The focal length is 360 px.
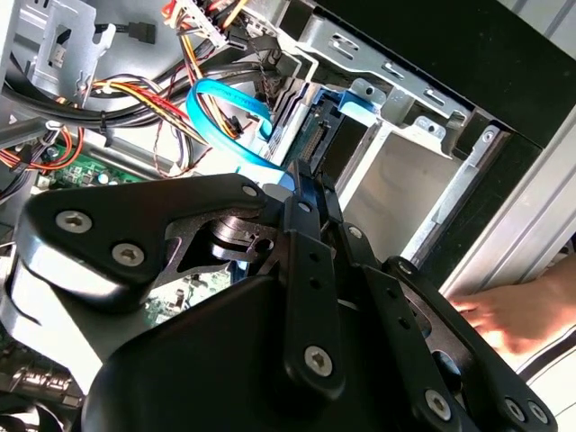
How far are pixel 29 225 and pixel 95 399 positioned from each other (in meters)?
0.03

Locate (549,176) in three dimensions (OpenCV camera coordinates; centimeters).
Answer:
(27.4, -3.9, 36.8)

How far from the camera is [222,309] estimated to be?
0.07 meters

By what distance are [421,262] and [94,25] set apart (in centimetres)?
24.0

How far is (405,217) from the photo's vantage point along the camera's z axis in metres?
0.23

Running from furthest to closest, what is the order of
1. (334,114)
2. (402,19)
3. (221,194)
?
(334,114) → (402,19) → (221,194)

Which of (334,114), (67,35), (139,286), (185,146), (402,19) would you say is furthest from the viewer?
(185,146)

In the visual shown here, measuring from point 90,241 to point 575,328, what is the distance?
0.51 metres

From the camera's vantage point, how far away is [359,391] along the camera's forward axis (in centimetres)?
7.1

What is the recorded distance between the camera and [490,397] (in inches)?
3.30

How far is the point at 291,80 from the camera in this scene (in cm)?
25.7

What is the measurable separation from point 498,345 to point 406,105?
0.32 m

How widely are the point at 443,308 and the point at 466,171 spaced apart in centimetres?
8.4

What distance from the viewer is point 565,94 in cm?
15.2

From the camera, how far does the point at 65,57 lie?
224mm

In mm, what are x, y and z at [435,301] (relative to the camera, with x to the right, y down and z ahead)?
(47, 27, 112)

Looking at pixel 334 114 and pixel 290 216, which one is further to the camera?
pixel 334 114

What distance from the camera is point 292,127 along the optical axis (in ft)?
0.57

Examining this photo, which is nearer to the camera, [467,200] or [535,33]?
[535,33]

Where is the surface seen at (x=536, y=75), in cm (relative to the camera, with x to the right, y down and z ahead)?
(10.4, -5.8, 14.7)

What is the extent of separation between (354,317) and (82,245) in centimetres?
6.4

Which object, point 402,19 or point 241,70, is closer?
point 402,19

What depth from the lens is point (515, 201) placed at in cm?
37.6
